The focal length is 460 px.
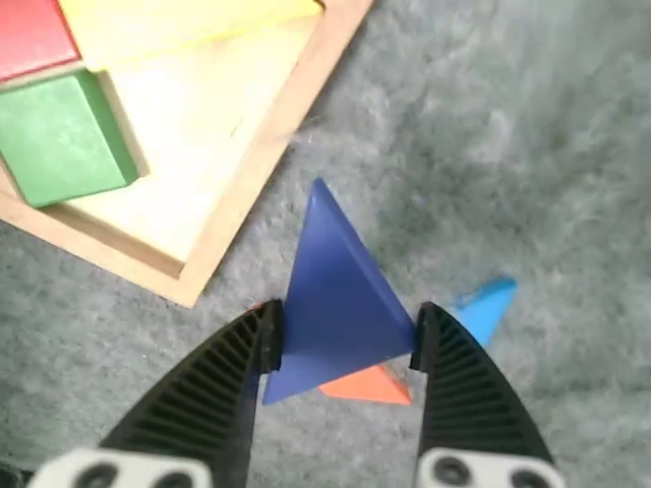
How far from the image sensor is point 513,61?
13.7 centimetres

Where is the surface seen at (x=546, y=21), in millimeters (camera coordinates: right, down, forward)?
(61, -64, 133)

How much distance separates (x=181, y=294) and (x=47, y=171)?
0.058m

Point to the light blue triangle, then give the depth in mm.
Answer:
(487, 306), 167 mm

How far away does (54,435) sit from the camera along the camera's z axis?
213 mm

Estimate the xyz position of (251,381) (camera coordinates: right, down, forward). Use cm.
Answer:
(-1.8, 3.0, 10.0)

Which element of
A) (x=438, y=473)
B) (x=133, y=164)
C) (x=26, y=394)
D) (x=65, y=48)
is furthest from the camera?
(x=26, y=394)

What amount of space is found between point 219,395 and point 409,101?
102 mm

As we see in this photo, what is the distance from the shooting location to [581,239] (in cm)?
16.3

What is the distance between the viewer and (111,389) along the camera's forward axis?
0.200m

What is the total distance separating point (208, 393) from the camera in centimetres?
9.1

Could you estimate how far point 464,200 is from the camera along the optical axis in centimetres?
15.6

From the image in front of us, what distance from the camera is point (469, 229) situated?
16.1 centimetres

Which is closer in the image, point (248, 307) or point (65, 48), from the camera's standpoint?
point (65, 48)

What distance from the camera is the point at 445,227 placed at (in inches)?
6.35

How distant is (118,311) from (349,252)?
0.120m

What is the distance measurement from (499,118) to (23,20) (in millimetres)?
140

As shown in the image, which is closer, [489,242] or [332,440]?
[489,242]

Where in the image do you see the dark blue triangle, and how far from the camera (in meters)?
[336, 306], 0.111 meters
